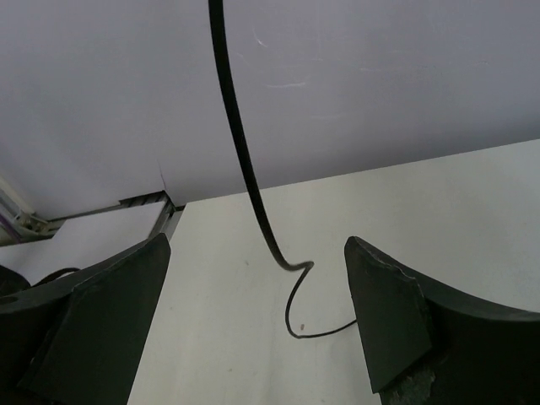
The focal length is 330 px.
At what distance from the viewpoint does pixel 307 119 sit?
48.9cm

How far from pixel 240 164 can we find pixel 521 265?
0.384 meters

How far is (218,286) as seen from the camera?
15.84 inches

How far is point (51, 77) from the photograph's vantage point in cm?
47.9

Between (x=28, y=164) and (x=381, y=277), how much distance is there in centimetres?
67.6

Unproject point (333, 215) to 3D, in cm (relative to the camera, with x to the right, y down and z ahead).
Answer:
(8.5, 1.1, 44.1)

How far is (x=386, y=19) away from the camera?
400 mm

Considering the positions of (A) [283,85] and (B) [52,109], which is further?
(B) [52,109]

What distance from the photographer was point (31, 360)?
0.215ft

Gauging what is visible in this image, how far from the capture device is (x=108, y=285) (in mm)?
95

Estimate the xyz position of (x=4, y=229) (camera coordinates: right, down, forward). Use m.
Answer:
(-0.487, 0.039, 0.599)

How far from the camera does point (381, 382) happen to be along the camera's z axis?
10.4 centimetres

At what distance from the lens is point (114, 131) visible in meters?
0.530

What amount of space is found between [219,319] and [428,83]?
0.403 meters

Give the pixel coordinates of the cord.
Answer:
[250,181]

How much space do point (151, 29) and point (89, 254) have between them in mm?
352

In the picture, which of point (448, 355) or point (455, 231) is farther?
point (455, 231)

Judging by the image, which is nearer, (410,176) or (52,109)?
(410,176)
